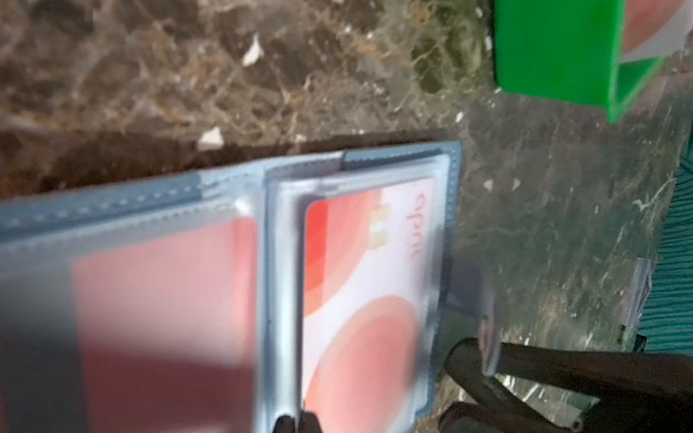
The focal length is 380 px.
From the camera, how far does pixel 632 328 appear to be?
50.6 centimetres

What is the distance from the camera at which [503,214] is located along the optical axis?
191 millimetres

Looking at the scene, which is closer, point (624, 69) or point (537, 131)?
point (624, 69)

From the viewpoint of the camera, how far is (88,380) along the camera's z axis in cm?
6.4

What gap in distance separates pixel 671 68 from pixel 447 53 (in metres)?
0.352

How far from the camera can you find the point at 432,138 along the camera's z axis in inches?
5.36

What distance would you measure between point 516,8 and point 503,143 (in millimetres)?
53

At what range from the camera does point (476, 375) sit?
0.451ft

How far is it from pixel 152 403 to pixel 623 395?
13.1cm

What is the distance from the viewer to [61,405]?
0.201 ft

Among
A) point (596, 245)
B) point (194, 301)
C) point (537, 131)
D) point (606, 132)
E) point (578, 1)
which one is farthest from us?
point (596, 245)

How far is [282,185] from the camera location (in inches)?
3.57

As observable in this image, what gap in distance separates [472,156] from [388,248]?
61mm

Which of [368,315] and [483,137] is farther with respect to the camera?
[483,137]

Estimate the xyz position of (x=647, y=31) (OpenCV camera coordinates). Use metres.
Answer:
(0.096, -0.056, 0.140)

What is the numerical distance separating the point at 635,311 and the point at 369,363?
1.513 feet

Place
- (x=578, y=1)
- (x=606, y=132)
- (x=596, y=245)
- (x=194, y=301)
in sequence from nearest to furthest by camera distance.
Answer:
(x=194, y=301), (x=578, y=1), (x=606, y=132), (x=596, y=245)

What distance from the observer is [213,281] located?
8.0cm

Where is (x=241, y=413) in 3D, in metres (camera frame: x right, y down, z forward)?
(-0.026, 0.045, 0.091)

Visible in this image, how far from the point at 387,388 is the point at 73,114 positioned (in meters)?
0.121

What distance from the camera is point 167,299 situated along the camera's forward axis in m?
0.072

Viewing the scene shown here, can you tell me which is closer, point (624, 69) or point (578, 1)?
point (578, 1)

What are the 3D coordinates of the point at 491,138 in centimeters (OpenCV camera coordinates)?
(5.7, -3.0, 16.7)
